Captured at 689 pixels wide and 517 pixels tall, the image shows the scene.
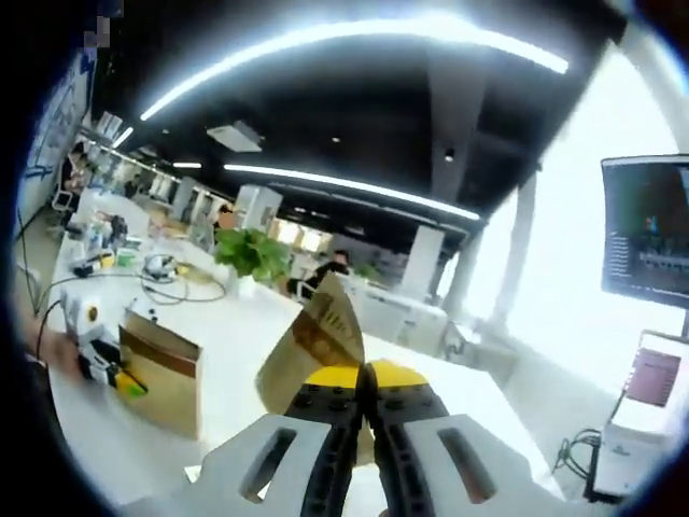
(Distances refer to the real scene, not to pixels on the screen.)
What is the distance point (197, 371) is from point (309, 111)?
3.22 metres

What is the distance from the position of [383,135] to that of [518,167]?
1.96 m

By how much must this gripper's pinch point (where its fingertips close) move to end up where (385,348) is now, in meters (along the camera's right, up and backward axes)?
(0.092, -0.341, -0.829)

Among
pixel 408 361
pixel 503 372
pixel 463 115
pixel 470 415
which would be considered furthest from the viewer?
pixel 463 115

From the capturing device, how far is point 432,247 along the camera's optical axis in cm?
525.8

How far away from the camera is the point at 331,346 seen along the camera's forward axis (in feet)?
0.38

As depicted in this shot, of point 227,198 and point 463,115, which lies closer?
point 463,115

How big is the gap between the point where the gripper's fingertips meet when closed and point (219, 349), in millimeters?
523

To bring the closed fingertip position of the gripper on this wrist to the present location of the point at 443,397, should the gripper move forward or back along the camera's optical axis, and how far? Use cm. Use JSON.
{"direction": "forward", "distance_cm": 46.5}

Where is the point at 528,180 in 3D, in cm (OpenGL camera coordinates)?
(241.6, 114.9, -255.3)

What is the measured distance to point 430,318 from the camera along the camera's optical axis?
2825 millimetres

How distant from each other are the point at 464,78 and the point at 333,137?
213.4 centimetres

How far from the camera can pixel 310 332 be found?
12.3 centimetres

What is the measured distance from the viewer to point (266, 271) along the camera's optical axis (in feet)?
3.00

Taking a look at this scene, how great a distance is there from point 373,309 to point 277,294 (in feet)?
1.84

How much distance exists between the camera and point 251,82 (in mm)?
2003

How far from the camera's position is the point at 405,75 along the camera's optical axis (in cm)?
167.7

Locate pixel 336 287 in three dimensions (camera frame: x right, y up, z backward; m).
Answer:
(-0.014, -0.015, -0.125)

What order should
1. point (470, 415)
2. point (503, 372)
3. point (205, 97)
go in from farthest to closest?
point (205, 97), point (503, 372), point (470, 415)

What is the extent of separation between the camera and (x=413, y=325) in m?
2.85

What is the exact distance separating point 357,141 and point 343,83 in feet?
3.65

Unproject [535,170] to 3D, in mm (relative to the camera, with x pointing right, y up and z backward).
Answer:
(2382, 1217, -2306)

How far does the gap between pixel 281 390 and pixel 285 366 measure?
0.02 m

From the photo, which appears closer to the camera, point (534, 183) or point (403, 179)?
point (534, 183)

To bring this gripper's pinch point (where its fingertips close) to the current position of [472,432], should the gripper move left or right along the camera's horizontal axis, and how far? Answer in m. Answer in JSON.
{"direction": "right", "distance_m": 0.023}

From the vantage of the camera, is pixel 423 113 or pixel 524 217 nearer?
pixel 423 113

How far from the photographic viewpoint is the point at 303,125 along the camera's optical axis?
289.3 cm
